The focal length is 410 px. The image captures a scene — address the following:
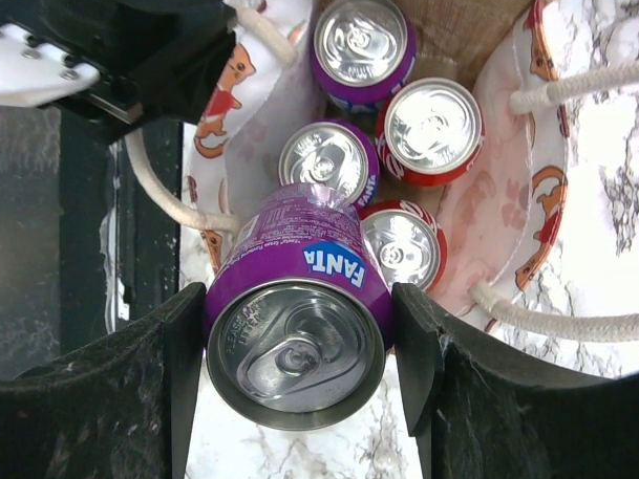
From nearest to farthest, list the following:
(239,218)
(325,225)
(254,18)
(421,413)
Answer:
1. (421,413)
2. (325,225)
3. (254,18)
4. (239,218)

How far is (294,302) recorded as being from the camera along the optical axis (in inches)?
4.72

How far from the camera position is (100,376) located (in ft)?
0.227

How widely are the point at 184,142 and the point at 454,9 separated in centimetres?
25.6

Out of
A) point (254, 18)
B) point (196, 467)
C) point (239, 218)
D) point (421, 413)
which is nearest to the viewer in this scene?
point (421, 413)

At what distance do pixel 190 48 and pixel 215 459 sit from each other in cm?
36.5

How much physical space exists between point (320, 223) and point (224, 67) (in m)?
0.125

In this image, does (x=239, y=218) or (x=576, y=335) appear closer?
(x=576, y=335)

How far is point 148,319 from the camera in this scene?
105 mm

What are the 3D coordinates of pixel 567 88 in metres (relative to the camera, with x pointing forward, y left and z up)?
(0.185, -0.112, 0.068)

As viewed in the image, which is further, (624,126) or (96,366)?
(624,126)

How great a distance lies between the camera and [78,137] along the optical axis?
395 mm

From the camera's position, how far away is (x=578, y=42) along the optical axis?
32.2cm

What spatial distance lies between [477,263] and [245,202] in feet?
0.491

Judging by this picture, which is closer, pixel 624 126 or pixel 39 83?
pixel 39 83

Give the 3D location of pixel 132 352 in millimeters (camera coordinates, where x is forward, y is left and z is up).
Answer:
(84, 38, -23)

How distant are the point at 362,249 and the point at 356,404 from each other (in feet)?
0.166

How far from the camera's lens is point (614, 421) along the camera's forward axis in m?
0.045

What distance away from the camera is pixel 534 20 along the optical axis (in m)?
0.190

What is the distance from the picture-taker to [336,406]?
0.440 ft

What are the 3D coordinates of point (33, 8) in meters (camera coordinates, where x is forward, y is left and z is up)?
(0.165, 0.116, 0.093)

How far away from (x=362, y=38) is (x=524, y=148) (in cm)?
11.1

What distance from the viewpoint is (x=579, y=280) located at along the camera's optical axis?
0.332m
